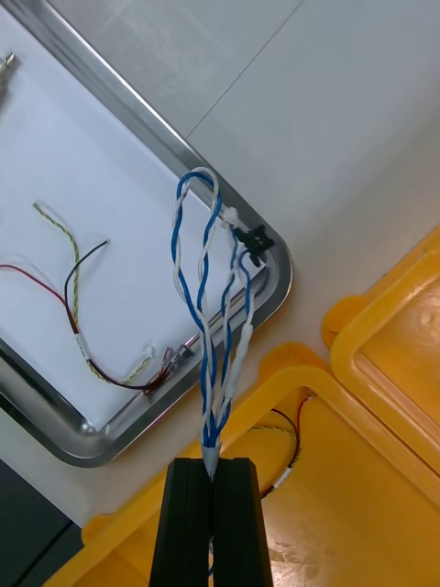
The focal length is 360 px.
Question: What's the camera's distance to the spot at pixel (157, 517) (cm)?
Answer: Looks like 34.2 cm.

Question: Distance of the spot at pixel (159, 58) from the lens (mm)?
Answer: 262 mm from the camera.

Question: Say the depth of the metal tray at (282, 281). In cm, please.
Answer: It's 25.4 cm away.

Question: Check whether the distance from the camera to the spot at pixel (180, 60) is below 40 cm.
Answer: yep

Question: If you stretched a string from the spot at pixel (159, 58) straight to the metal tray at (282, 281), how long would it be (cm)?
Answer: I'd say 18.6 cm.

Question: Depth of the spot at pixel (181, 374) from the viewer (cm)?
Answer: Roughly 28.2 cm.

